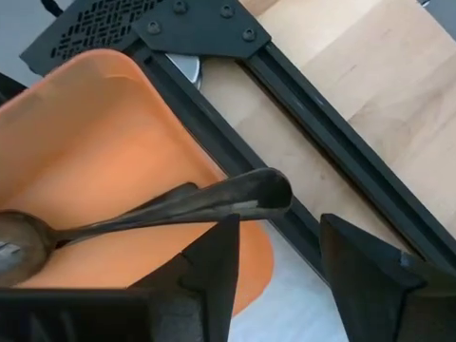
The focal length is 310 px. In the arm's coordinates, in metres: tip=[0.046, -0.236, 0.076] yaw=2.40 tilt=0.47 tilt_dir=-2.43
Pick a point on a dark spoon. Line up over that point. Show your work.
Dark spoon: pixel (14, 236)
Where the gripper would land: (257, 216)
Error right in the image ≈ -0.136 m
Error up in the image ≈ -0.011 m
Image right, in the arm's axes = (cos(yaw), sin(yaw)) = (cos(2.40), sin(2.40)) = (-0.737, 0.675)
Image up, in the arm's axes = (-sin(yaw), cos(yaw)) = (-0.675, -0.737)
Move = error right · image right + error up · image up = -0.136 · (-0.737, 0.675) + (-0.011) · (-0.675, -0.737) = (0.108, -0.084) m
Target = tip + move = (0.046, -0.236) + (0.108, -0.084) = (0.154, -0.320) m
Distance to move = √(0.108² + (-0.084)²) = 0.137 m
Lined up before the move (within 0.02 m)? 0.137 ≥ 0.02, so no
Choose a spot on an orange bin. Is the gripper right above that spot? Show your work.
Orange bin: pixel (84, 148)
Where the gripper would land: (257, 216)
Error right in the image ≈ -0.109 m
Error up in the image ≈ 0.042 m
Image right, in the arm's axes = (cos(yaw), sin(yaw)) = (cos(2.40), sin(2.40)) = (-0.737, 0.675)
Image up, in the arm's axes = (-sin(yaw), cos(yaw)) = (-0.675, -0.737)
Move = error right · image right + error up · image up = -0.109 · (-0.737, 0.675) + 0.042 · (-0.675, -0.737) = (0.052, -0.105) m
Target = tip + move = (0.046, -0.236) + (0.052, -0.105) = (0.098, -0.341) m
Distance to move = √(0.052² + (-0.105)²) = 0.117 m
Lined up (within 0.02 m)? 0.117 ≥ 0.02, so no
